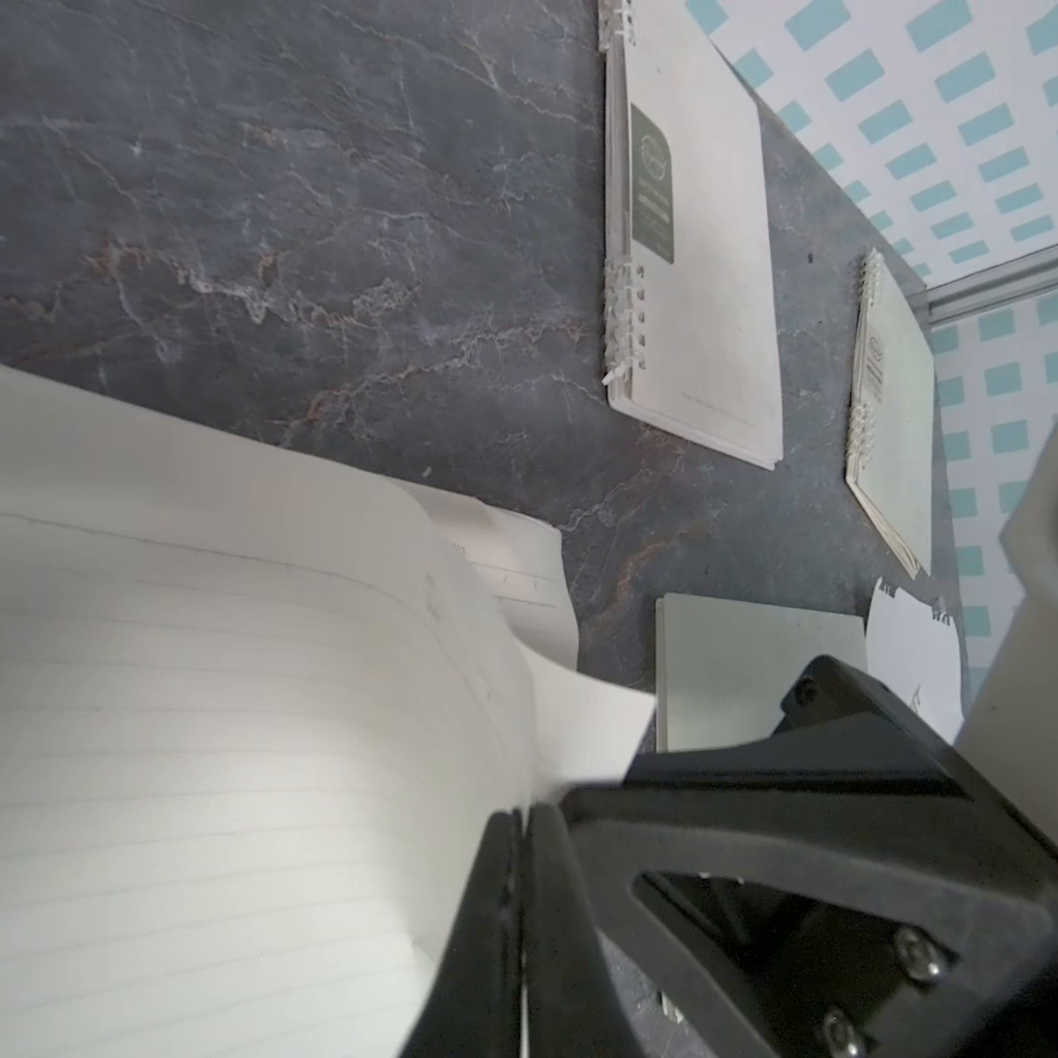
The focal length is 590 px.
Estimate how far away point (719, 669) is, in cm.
27.9
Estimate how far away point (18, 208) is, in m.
0.126
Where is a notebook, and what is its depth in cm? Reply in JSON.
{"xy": [889, 438], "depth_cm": 45.5}
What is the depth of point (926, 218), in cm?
55.4
